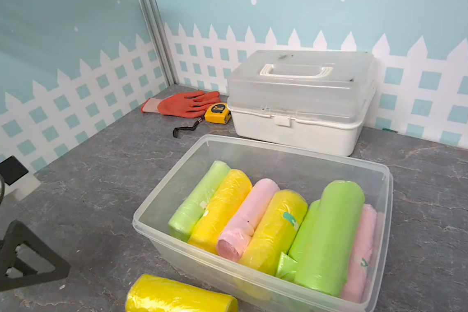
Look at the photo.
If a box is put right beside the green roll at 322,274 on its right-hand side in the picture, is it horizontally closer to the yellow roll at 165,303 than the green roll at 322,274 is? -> no
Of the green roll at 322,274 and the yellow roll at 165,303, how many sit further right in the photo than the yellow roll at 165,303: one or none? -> one
